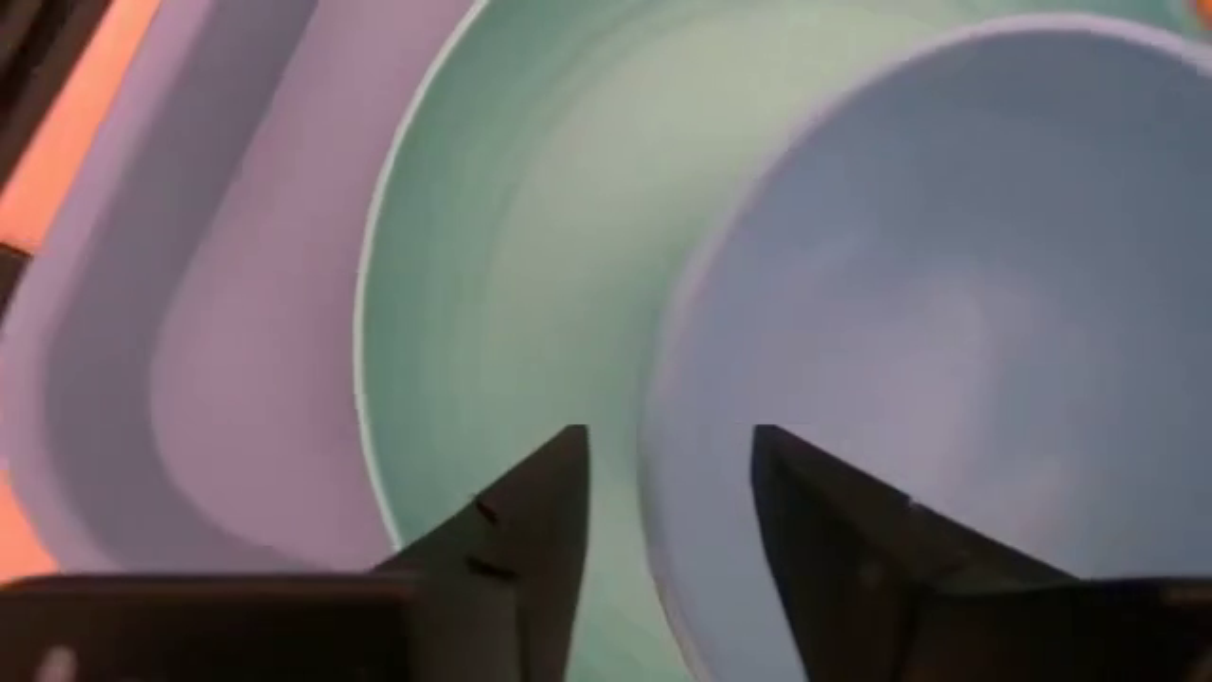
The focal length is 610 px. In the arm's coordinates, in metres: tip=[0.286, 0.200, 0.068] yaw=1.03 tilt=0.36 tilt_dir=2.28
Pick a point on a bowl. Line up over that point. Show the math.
Bowl: pixel (909, 360)
Where the gripper would land: (619, 407)
Offset right in the picture ~ 0.066 m
Offset up in the picture ~ 0.014 m
Picture right, in the arm's axes = (cos(yaw), sin(yaw)) = (cos(1.03), sin(1.03)) = (0.515, 0.857)
Picture up, in the arm's axes = (-sin(yaw), cos(yaw)) = (-0.857, 0.515)
Move = offset right * picture right + offset up * picture up = 0.066 * (0.515, 0.857) + 0.014 * (-0.857, 0.515) = (0.022, 0.064) m
New position = tip + move = (0.286, 0.200) + (0.022, 0.064) = (0.308, 0.264) m
Distance to move = sqrt(0.022**2 + 0.064**2) = 0.068 m
Lined up before moving (within 0.02 m)? 0.068 >= 0.02, so no
